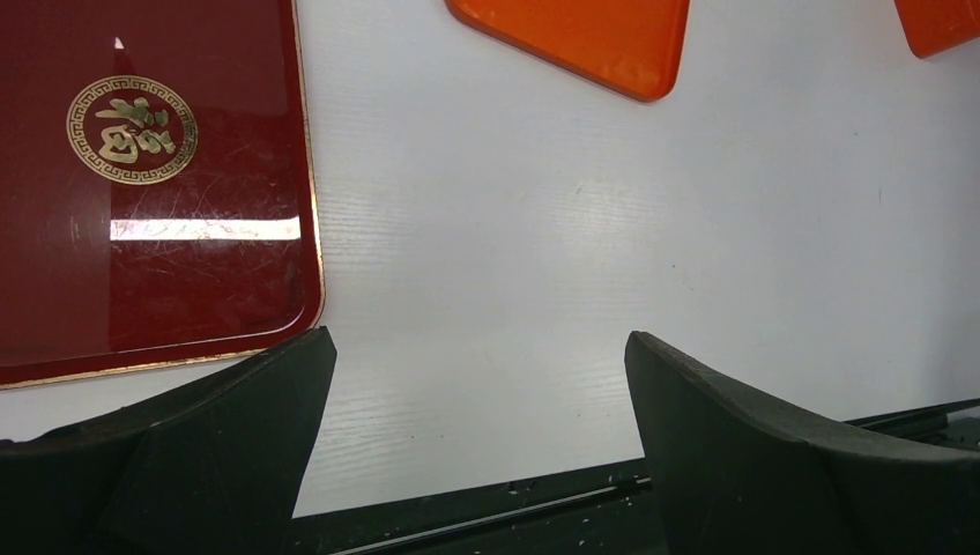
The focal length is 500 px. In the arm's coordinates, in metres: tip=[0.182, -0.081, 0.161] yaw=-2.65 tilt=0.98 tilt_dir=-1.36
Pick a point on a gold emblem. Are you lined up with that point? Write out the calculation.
Gold emblem: pixel (131, 118)
Spot straight below the gripper: (389, 320)
Error right in the image ≈ -0.131 m
Error up in the image ≈ 0.103 m
Image right, in the arm's axes = (cos(yaw), sin(yaw)) = (cos(-2.65), sin(-2.65)) = (-0.882, -0.472)
Image up, in the arm's axes = (-sin(yaw), cos(yaw)) = (0.472, -0.882)
Move = error right × image right + error up × image up = -0.131 × (-0.882, -0.472) + 0.103 × (0.472, -0.882) = (0.164, -0.029) m
Goal = tip + move = (0.182, -0.081) + (0.164, -0.029) = (0.346, -0.110) m
Length of the move = √(0.164² + (-0.029)²) = 0.167 m
Lined up (within 0.02 m)? 0.167 ≥ 0.02, so no
